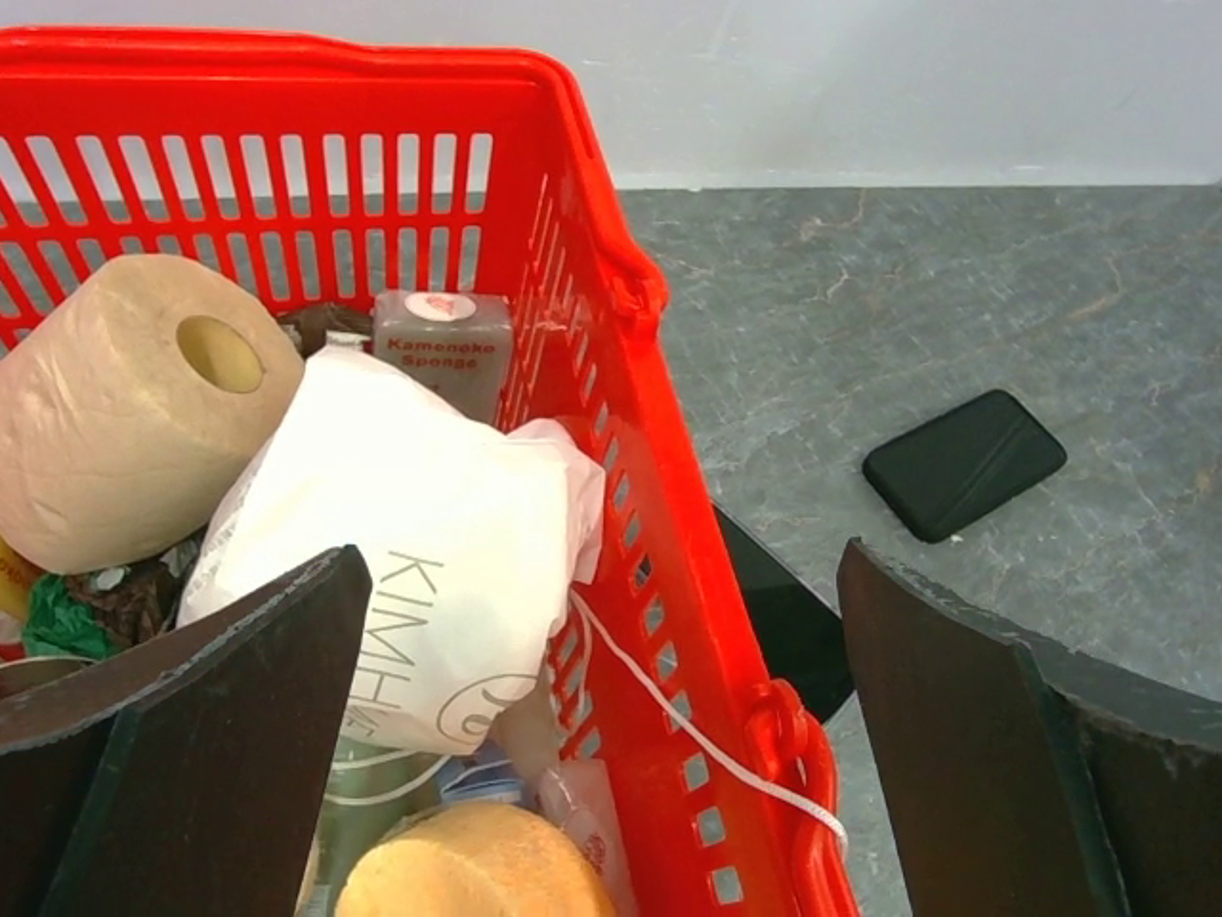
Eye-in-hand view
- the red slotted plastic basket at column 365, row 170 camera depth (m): 0.384
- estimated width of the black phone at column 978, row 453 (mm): 73
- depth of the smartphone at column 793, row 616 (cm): 49.1
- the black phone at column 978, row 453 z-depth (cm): 58.1
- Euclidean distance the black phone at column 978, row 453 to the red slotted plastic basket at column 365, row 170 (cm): 44.2
